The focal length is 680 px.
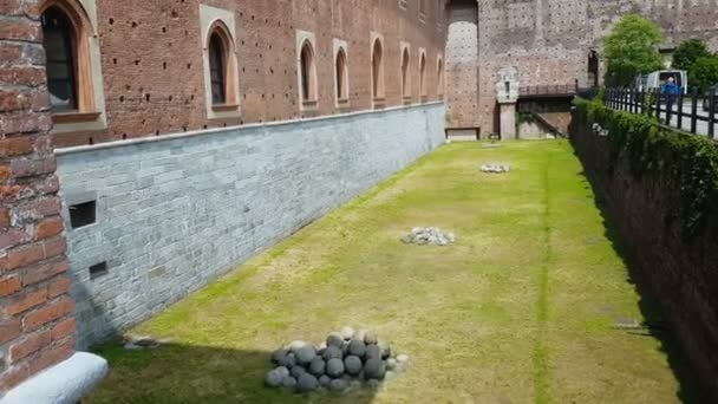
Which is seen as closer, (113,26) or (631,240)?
(113,26)

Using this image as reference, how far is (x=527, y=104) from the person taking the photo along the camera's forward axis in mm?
41062

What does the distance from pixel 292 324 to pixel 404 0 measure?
22750 mm

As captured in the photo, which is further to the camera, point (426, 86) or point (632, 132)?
point (426, 86)

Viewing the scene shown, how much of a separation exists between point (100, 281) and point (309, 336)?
9.86 feet

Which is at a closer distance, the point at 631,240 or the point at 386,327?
the point at 386,327

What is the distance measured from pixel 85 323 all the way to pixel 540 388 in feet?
19.3

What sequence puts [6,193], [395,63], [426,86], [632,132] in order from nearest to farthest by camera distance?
1. [6,193]
2. [632,132]
3. [395,63]
4. [426,86]

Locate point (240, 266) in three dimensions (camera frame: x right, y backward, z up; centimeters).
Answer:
(-233, -1338, -127)

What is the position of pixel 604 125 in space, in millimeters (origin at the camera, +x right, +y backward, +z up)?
(6891, -19125, 2142)

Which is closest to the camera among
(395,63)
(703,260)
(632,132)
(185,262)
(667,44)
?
(703,260)

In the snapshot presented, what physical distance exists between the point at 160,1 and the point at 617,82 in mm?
35510

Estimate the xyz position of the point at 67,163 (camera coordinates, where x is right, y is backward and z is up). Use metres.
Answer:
(-3.74, -8.73, 0.49)

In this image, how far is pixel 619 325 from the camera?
942cm

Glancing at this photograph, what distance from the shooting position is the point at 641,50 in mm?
38469

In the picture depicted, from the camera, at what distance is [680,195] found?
875 centimetres

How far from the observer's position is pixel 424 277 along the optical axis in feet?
40.5

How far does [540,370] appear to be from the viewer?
8.11m

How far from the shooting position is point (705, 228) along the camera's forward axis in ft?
24.6

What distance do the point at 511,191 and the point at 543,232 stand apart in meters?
6.20

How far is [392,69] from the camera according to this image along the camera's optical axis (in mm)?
28016

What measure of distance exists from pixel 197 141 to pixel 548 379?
7.15 meters

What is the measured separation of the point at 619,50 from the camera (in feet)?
129
